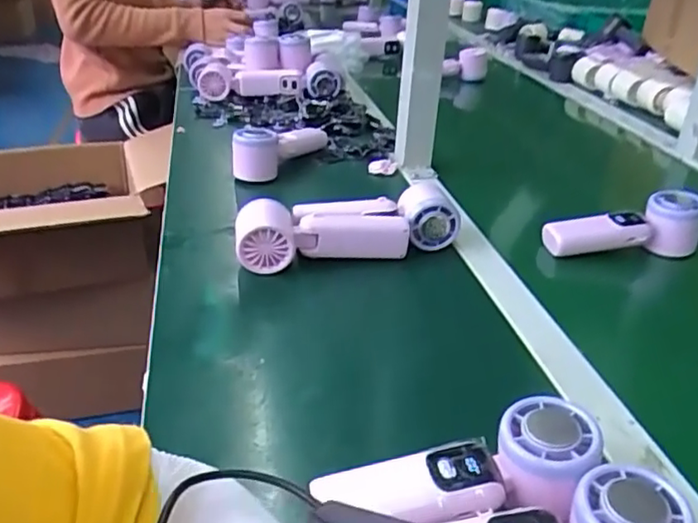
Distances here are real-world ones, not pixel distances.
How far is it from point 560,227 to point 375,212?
0.196 metres

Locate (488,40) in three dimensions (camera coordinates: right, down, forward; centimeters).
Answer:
(35.5, -56.0, 159.0)

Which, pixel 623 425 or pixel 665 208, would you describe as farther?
pixel 665 208

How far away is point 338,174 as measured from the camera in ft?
2.716

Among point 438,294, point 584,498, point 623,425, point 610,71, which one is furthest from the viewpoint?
point 610,71

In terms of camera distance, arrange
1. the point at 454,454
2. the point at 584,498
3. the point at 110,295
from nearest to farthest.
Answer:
the point at 584,498, the point at 454,454, the point at 110,295

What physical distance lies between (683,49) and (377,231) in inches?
37.09

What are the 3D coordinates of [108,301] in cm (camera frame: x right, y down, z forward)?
(-51.2, 8.6, 133.6)

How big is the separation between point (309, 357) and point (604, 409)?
0.812 ft

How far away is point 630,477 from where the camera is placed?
1.083 feet

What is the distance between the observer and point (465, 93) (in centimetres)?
133.7

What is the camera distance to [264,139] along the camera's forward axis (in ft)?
2.520

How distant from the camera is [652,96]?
109.5 cm

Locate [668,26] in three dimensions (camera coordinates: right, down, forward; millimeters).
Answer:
(623, -458, 1220)

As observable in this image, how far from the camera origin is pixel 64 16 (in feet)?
4.612

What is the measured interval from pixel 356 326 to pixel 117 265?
797 millimetres

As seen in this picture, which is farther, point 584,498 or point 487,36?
point 487,36

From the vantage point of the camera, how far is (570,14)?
174.0 centimetres

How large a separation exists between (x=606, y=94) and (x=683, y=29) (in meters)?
0.217

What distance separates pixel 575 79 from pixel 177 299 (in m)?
0.972

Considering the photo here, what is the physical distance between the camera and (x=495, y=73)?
4.364 ft

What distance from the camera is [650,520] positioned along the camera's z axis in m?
0.308

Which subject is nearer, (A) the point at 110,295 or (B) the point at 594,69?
(B) the point at 594,69
